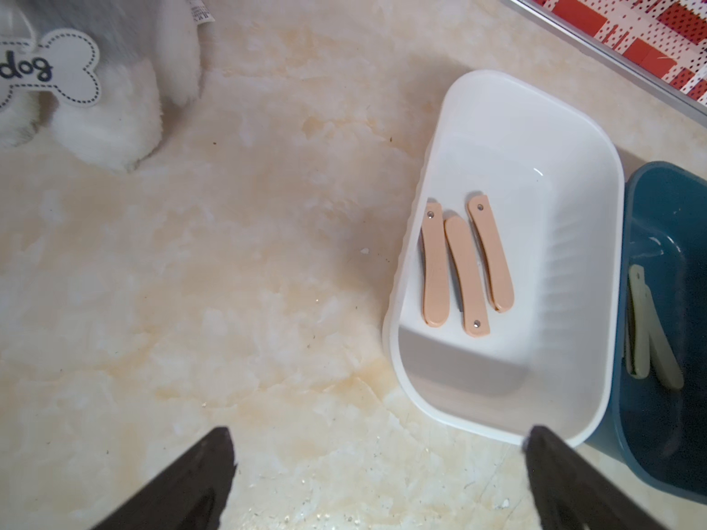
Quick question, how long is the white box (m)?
roughly 0.248 m
